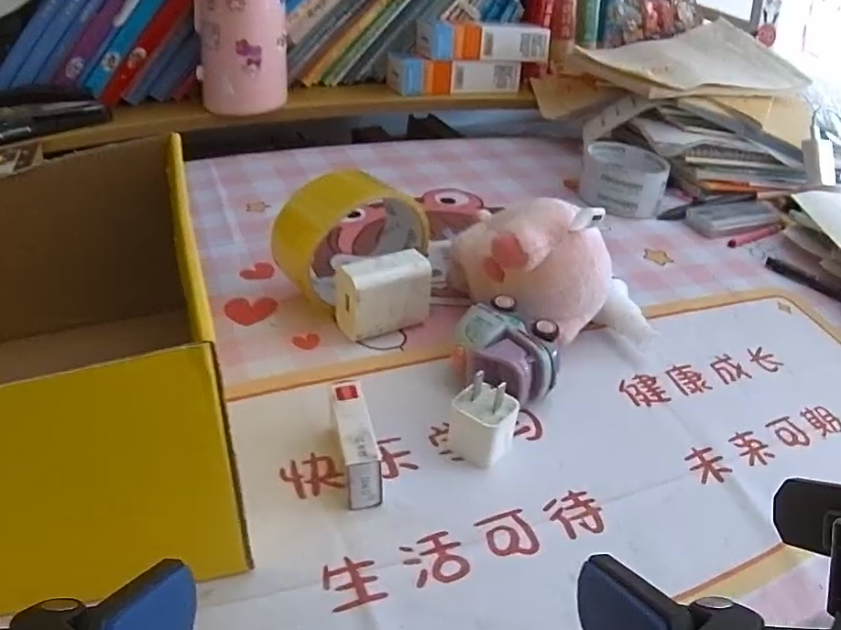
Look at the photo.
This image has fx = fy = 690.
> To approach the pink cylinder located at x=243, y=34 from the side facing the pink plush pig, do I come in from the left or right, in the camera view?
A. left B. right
B
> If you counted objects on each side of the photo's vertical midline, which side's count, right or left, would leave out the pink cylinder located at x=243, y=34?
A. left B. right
B
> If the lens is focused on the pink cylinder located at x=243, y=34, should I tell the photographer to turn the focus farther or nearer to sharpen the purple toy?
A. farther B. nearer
B
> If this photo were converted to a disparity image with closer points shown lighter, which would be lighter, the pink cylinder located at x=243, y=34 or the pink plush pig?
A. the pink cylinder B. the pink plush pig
B
